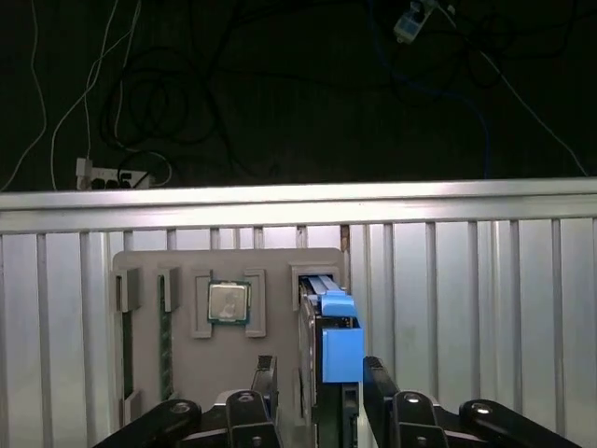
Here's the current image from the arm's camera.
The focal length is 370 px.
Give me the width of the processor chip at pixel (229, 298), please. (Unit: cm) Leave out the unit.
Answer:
4
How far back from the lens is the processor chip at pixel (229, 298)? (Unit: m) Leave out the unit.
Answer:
0.32
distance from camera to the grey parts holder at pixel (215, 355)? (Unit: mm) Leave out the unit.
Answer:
327
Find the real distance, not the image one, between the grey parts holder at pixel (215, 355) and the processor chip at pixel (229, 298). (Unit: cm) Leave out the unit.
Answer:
6
